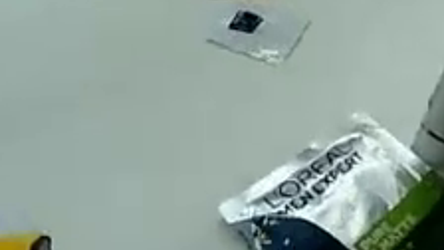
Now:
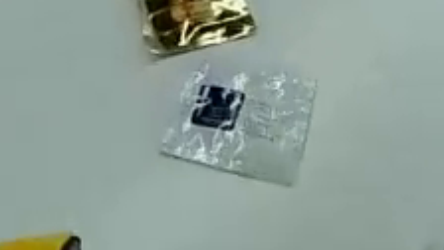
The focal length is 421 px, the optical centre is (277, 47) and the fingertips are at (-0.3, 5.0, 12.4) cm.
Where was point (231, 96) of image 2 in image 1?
[255, 18]
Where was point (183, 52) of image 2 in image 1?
out of view
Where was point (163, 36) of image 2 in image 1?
out of view
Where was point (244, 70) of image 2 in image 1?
[268, 8]
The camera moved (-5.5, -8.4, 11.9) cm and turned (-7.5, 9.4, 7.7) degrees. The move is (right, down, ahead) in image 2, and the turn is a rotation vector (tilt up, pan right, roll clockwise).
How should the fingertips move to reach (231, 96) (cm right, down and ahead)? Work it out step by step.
Match in image 1: (255, 18)
Lens distortion: small
Corrected for the turn = (255, 18) rotated by (7.5, -9.4, -7.7) degrees = (176, -31)
Parallax in y = -31 - 96 = -127 px
Pixels from centre = -31 - 47 = -78 px
Depth = (focal length × move down - pixels from centre × move ahead) / parallax = (421 × (-8.4) - (-78) × 11.9) / (-127) = (-3536.4 - (-928.2)) / (-127) = -2608.2 / (-127) = 20.5 cm
Right of the camera = (x - centre x) × depth / focal length = (231 - 277) × 20.5 / 421 = -2.2 cm
Down from the camera = (y - centre y) × depth / focal length = (96 - 47) × 20.5 / 421 = 2.4 cm
From the fingertips = (right, down, depth) - fingertips = (-2.2, 2.4, 20.5) - (-0.3, 5.0, 12.4) = (-1.9, -2.6, 8.1) cm
If I closed now, would that point be between the fingertips? no
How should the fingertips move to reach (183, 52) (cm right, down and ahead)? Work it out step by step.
Match in image 1: out of view, so can't triangulate
Depth by eye ≈ 22.5 cm
Right of the camera ≈ -5.2 cm
Down from the camera ≈ 0.3 cm
From the fingertips = (right, down, depth) - fingertips = (-5.2, 0.3, 22.5) - (-0.3, 5.0, 12.4) = (-4.9, -4.7, 10.1) cm
If I closed now, would that point be between the fingertips? no
